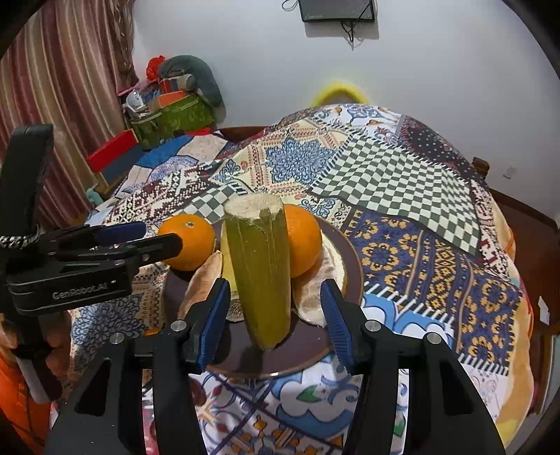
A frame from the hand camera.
| distance from camera to point (184, 258) | 19 cm |
| more distant of point (176, 254) / point (365, 214) | point (365, 214) |
| estimated depth of point (401, 332) | 14 cm |
